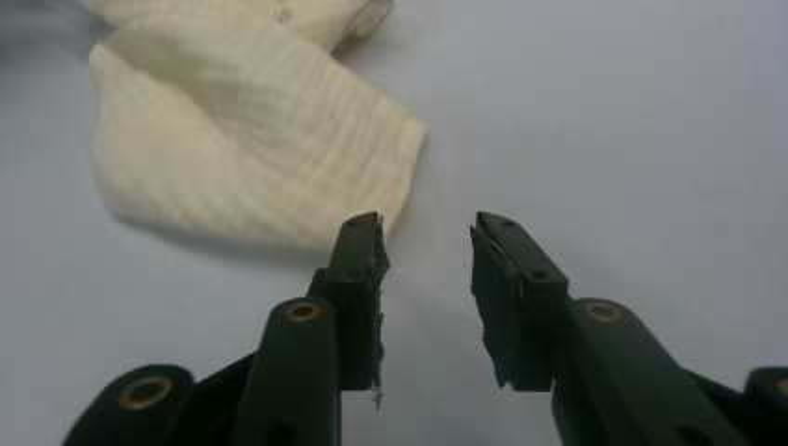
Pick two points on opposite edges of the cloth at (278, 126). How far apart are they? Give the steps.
Physical size: about 15.1 cm
Edges: (96, 119), (425, 132)
Size in pixels = sqrt((425 - 96)^2 + (132 - 119)^2) = 329 px
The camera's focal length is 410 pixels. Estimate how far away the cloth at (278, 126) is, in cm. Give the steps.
Distance from the camera = focal length * physical size / size in pixels = 410 * 15.1 / 329 = 18.8 cm
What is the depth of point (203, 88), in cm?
18.2
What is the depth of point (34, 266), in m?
0.175
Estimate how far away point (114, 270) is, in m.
0.170
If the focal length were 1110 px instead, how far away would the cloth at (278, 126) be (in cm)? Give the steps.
Distance from the camera = focal length * physical size / size in pixels = 1110 * 15.1 / 329 = 50.9 cm
